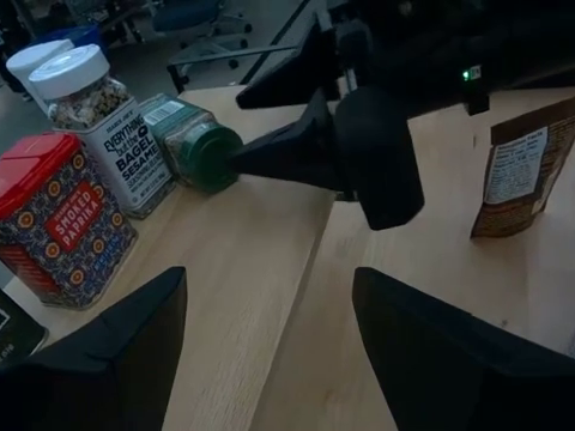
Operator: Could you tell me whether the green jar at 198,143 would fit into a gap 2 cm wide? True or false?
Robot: False
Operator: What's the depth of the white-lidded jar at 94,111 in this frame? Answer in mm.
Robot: 223 mm
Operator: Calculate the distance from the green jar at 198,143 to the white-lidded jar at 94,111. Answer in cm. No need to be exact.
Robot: 7 cm
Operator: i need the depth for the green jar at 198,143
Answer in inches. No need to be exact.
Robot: 10 in
